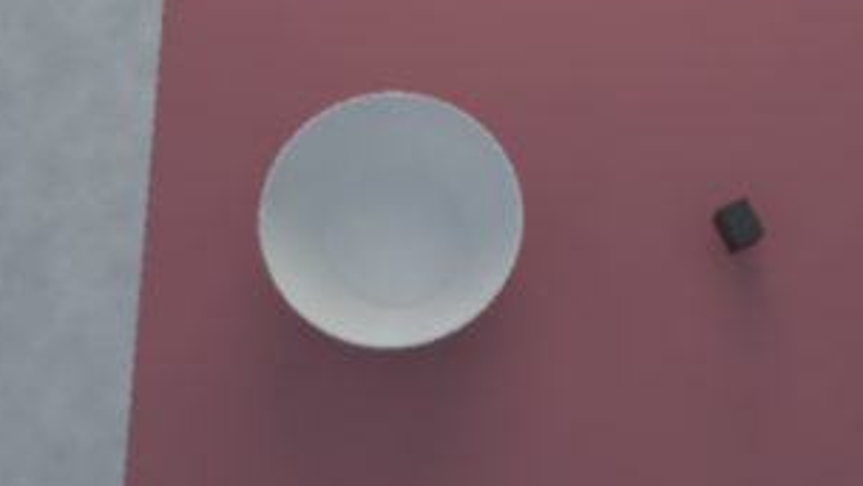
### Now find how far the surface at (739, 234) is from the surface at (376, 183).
224 millimetres

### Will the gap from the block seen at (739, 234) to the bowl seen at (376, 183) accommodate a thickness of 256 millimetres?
No

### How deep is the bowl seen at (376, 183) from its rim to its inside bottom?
51 millimetres

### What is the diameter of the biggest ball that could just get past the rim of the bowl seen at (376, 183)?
149 millimetres

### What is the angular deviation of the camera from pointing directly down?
14°

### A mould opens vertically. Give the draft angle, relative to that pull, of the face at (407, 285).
90°

